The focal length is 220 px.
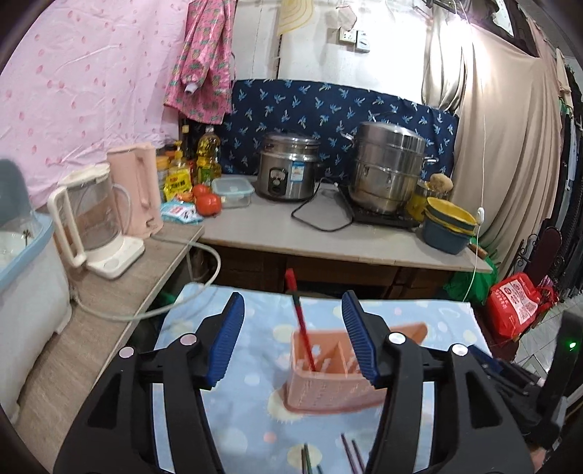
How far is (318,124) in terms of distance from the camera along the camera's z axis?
964 mm

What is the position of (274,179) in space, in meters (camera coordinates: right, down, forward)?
(-0.063, -0.211, 0.816)

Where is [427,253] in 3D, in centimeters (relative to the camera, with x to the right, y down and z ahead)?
(46.4, 5.7, 66.9)

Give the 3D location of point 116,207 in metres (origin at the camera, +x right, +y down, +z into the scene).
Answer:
(-0.429, -0.071, 0.422)

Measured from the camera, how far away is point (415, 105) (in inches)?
33.58

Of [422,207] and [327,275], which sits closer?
[327,275]

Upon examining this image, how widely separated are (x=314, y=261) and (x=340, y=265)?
0.092 metres

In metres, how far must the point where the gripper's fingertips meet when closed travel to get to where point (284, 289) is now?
0.744

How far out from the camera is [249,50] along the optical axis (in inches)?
33.94

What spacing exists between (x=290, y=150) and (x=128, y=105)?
66.0 cm

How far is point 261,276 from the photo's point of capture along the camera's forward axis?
2.644ft

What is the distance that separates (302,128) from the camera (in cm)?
98.4

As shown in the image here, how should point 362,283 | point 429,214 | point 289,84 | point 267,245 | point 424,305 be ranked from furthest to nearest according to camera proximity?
1. point 289,84
2. point 362,283
3. point 429,214
4. point 267,245
5. point 424,305

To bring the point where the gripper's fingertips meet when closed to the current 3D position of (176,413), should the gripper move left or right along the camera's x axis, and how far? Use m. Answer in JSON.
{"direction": "left", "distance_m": 0.031}

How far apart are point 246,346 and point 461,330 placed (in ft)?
1.646

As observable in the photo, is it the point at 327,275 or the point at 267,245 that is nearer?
the point at 267,245

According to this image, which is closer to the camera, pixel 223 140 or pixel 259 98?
pixel 259 98

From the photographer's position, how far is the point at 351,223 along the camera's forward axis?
30.71 inches

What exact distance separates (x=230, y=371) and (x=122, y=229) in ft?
1.424

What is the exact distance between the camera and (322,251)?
0.610 m

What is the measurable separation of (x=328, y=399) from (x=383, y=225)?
697mm

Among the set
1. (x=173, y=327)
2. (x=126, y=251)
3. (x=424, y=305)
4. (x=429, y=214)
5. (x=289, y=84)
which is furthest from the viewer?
(x=289, y=84)

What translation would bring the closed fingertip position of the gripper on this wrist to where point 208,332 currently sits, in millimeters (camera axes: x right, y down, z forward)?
(-34, 4, -49)

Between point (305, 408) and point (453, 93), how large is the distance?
4.560 feet

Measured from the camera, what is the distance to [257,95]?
35.75 inches

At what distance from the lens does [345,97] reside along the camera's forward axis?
0.886 m

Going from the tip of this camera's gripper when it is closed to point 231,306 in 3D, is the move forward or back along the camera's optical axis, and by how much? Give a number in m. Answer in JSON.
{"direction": "back", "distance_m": 0.028}
